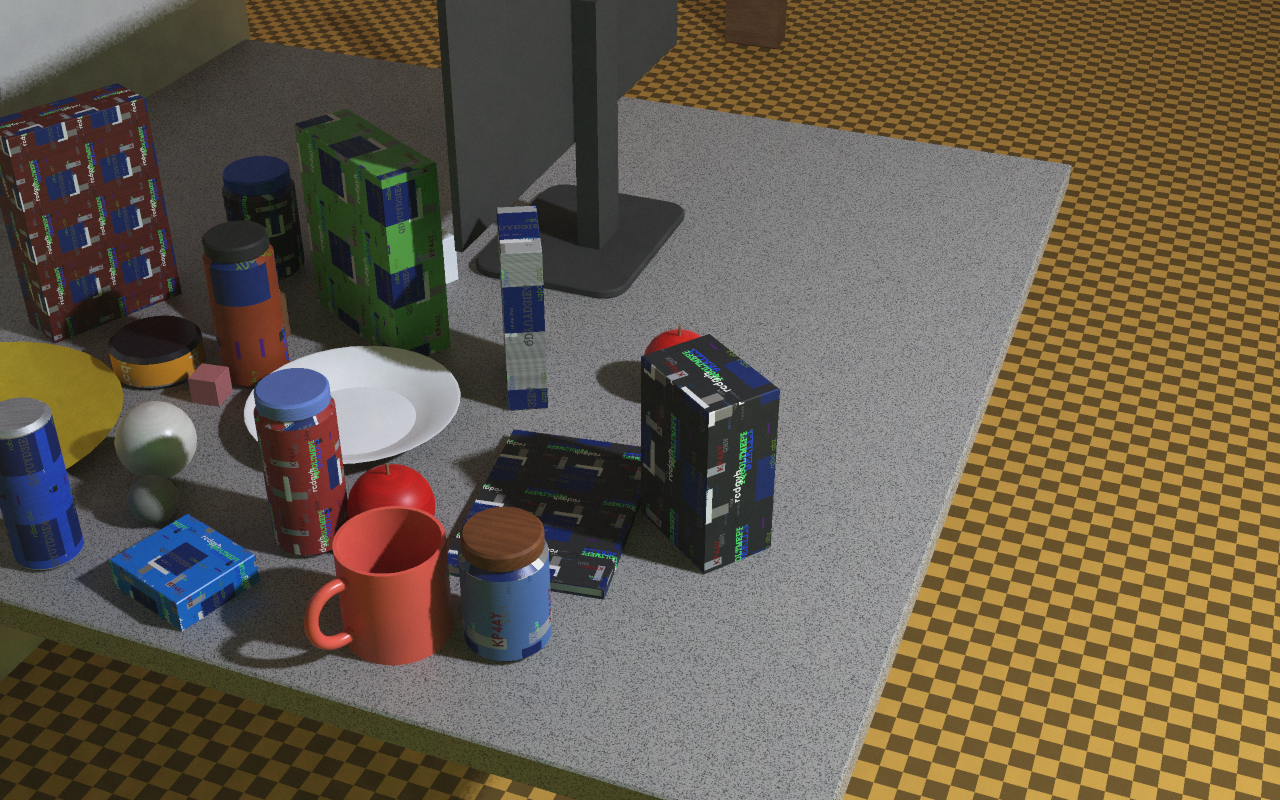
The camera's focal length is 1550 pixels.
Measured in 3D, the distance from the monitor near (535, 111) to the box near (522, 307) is 0.24 m.
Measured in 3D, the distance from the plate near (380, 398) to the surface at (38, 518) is 0.33 m.
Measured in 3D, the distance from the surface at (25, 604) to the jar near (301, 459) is 0.24 m.
